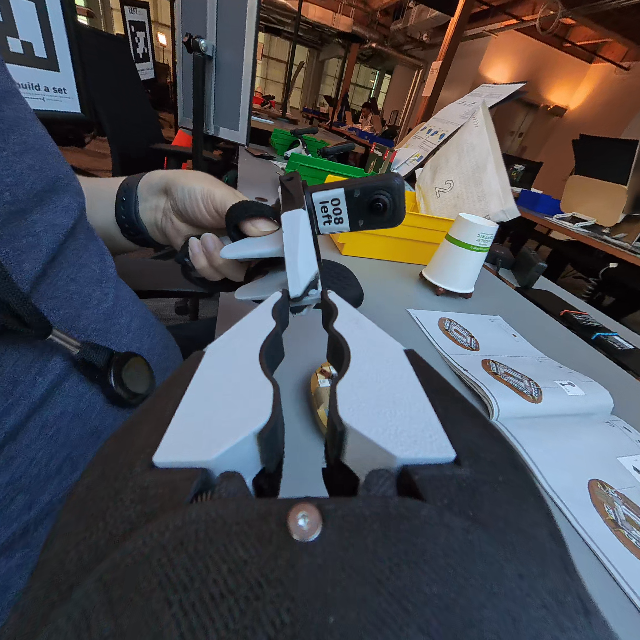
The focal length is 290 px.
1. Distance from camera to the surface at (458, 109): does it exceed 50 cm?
yes
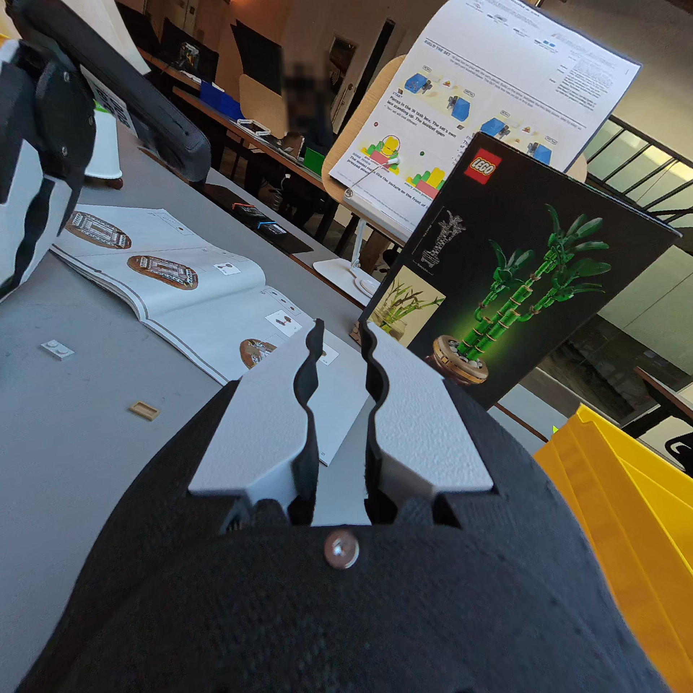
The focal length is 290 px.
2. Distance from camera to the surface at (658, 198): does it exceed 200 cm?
yes
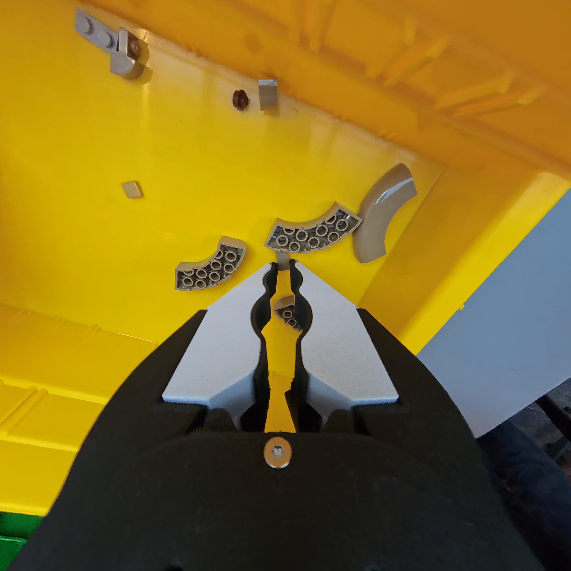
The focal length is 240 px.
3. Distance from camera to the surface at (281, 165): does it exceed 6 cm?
yes
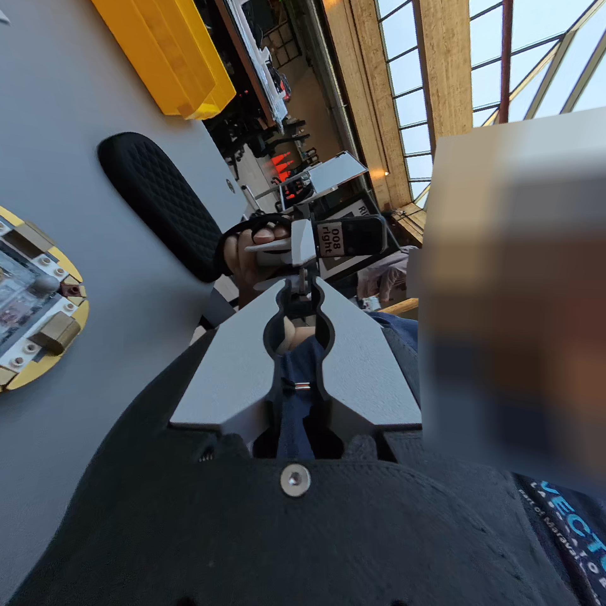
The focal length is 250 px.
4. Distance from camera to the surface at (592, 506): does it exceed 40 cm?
no
